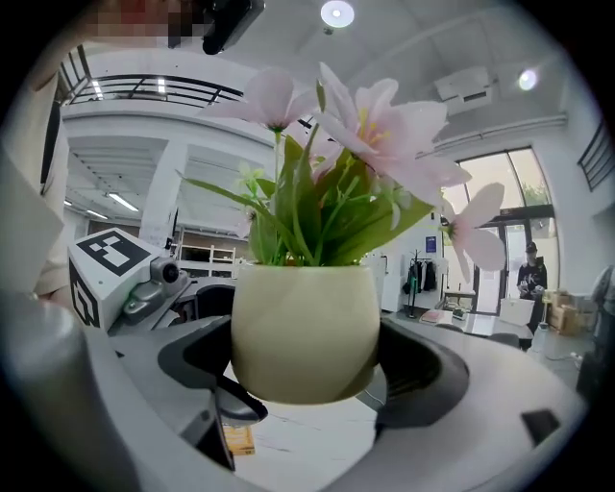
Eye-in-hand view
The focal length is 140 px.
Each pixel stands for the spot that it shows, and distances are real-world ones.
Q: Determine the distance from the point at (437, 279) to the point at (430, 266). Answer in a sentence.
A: The segment joining the point at (437, 279) and the point at (430, 266) has a length of 0.39 meters.
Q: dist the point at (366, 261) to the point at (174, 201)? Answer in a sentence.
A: The point at (174, 201) lies at a distance from the point at (366, 261) of about 4.92 meters.
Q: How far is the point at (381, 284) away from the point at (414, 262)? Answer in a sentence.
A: distance from the point at (381, 284) to the point at (414, 262) is roughly 1.17 meters
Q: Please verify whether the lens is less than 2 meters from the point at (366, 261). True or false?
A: false
